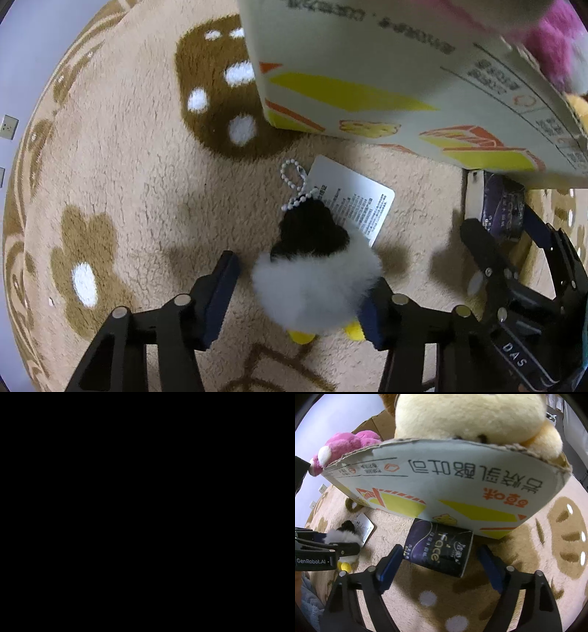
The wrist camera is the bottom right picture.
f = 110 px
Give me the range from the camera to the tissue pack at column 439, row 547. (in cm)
10.1

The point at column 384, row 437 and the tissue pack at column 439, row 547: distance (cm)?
23.5

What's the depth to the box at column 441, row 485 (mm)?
55

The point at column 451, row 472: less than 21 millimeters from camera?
no

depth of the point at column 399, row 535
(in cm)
13.4

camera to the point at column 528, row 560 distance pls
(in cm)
9.7

